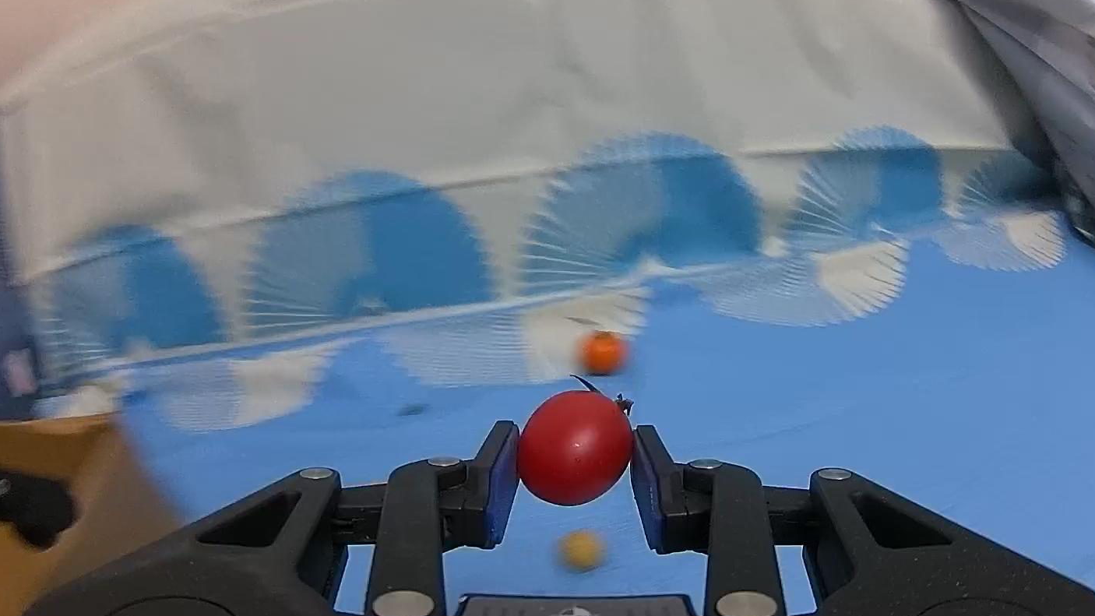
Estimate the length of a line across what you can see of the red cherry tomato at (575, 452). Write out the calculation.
Actual size: about 2.7 cm
Endpoints: (575, 391), (575, 505)
Size in the image = 505 - 391 = 114 px
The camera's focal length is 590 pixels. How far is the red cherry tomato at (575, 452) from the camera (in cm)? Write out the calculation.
Distance = focal length * actual size / size in the image = 590 * 2.7 / 114 = 14.0 cm
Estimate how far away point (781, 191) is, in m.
0.60
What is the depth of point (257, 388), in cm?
50.0
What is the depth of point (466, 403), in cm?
46.6
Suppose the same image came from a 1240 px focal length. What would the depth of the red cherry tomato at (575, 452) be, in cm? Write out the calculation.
Distance = focal length * actual size / size in the image = 1240 * 2.7 / 114 = 29.4 cm
